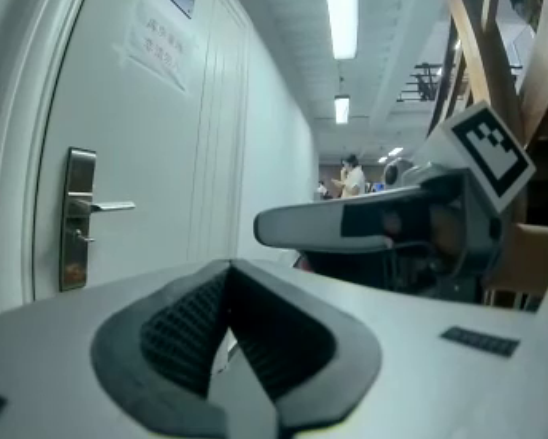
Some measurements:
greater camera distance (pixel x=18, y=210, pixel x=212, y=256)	Pixel x=212, y=256.
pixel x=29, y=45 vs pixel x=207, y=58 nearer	Pixel x=29, y=45.
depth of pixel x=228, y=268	0.109 m.
